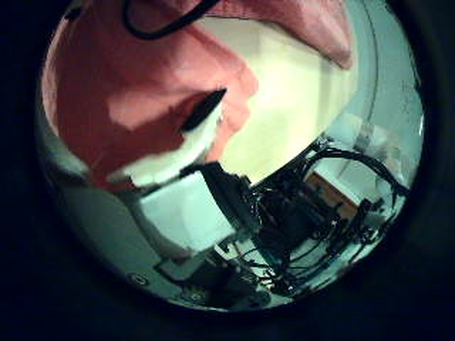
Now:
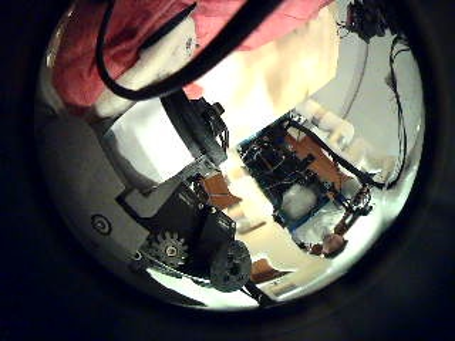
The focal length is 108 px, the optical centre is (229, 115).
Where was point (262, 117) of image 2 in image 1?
[294, 127]
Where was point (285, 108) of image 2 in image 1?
[326, 117]
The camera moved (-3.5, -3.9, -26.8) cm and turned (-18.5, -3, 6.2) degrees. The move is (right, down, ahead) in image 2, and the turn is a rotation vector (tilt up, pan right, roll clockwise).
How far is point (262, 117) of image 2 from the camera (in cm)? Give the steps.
In image 1: (294, 127)
Lens distortion: too large to triangulate
Estimated depth ~ 37.8 cm
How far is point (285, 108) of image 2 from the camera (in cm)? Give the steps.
In image 1: (326, 117)
Lens distortion: too large to triangulate
Estimated depth ~ 41.0 cm
